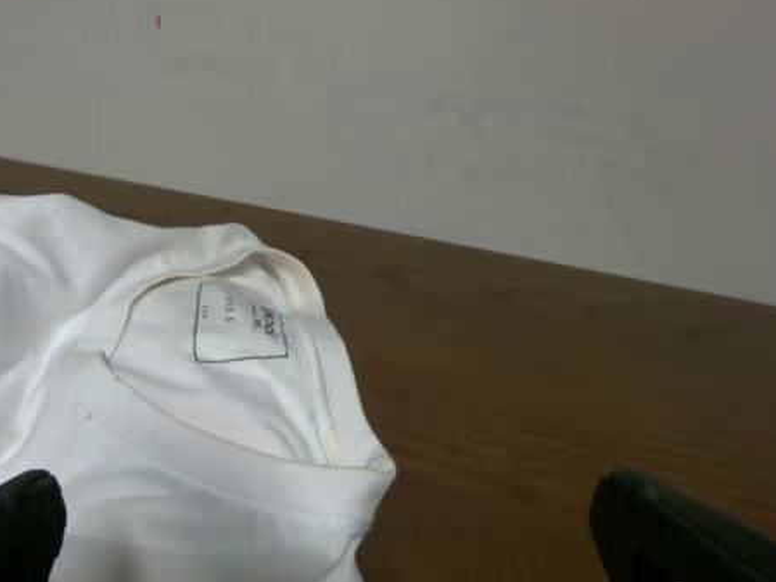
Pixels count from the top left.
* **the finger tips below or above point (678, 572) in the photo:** above
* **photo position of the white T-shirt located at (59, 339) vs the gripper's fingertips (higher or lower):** higher
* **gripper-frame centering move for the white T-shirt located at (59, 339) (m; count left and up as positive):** [+0.115, -0.048]
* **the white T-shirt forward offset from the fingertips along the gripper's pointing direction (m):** 0.135
